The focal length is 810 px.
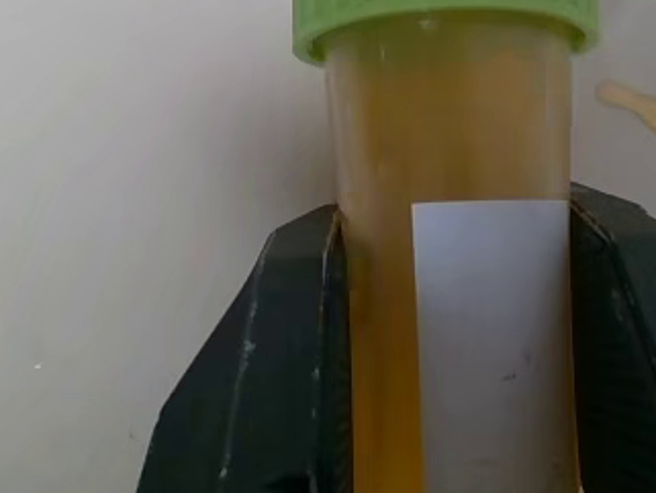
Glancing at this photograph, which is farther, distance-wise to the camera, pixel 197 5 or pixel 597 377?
pixel 197 5

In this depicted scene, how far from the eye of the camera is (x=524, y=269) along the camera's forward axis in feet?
0.259

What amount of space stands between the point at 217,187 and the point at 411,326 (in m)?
0.041

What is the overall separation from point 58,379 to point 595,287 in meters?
0.073

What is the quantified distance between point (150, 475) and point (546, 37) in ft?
0.179

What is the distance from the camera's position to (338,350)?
7.6 cm

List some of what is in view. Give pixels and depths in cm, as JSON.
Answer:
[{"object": "yellow tube", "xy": [444, 109], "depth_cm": 7.7}]

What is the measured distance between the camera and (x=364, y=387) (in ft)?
0.276

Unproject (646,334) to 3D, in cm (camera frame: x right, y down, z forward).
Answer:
(2.7, 0.7, 6.7)

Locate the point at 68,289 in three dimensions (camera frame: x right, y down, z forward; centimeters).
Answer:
(-3.5, 0.6, 11.3)

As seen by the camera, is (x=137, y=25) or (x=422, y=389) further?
(x=137, y=25)

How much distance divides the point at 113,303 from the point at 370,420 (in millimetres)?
45

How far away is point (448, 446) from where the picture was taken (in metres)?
0.080

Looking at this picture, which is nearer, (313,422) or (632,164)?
(313,422)

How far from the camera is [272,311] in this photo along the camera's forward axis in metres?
0.072

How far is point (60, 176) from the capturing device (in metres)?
0.113

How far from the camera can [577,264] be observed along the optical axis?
0.269ft

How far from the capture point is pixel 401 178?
0.079 meters
